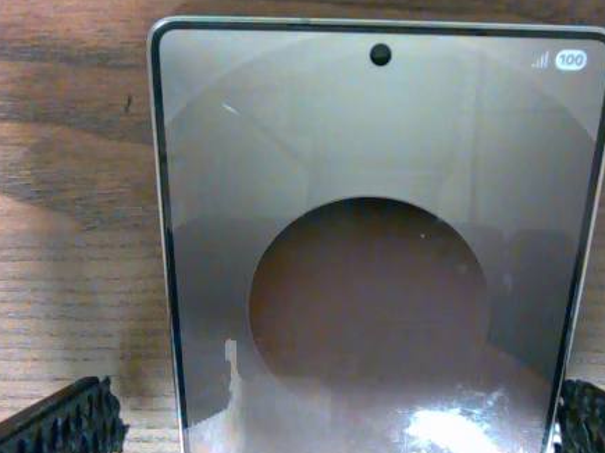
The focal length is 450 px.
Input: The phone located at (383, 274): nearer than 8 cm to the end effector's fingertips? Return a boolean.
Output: true
